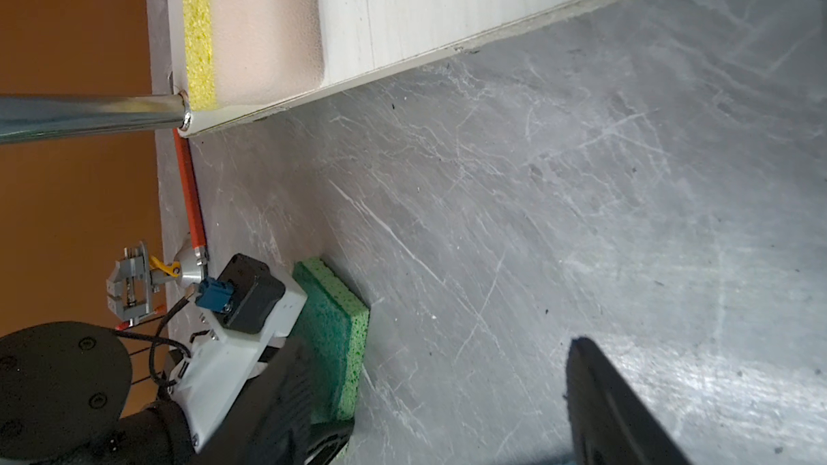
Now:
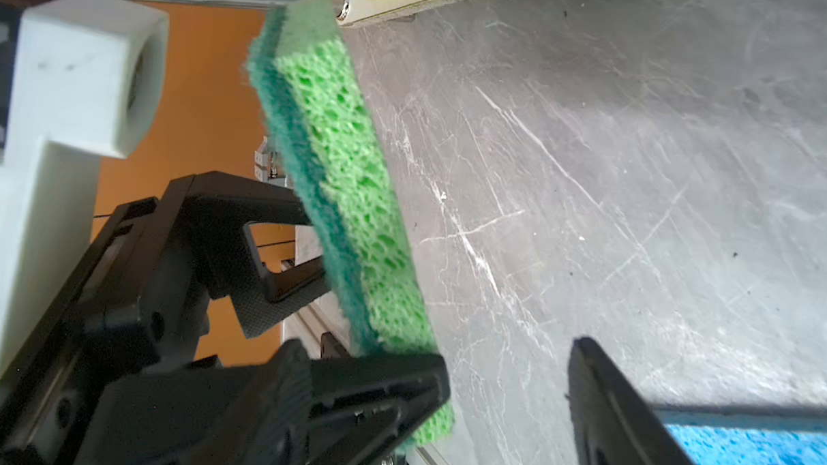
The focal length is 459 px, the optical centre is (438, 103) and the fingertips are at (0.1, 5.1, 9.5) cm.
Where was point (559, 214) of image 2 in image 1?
[413, 296]
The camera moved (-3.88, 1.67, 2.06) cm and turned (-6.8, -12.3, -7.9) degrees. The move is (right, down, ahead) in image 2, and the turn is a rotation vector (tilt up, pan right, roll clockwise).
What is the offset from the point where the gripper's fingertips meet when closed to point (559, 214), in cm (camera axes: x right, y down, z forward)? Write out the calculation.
In image 1: (413, 296)
Lens distortion: small
Corrected for the turn = (413, 296) rotated by (6.8, 12.3, 7.9) degrees = (489, 237)
Disparity in x = 489 - 559 = -70 px
Pixels from centre = 489 - 438 = 51 px
Depth = (focal length * move right - pixels from centre * move ahead) / disparity = (459 * (-3.88) - 51 * 2.06) / (-70) = (-1780.92 - 105.06) / (-70) = -1885.98 / (-70) = 26.9 cm
Right of the camera ≈ 7.1 cm
Down from the camera ≈ 6.1 cm
From the fingertips = (right, down, depth) - fingertips = (7.1, 6.1, 26.9) - (0.1, 5.1, 9.5) = (7.0, 1.0, 17.4) cm
Between the fingers? no
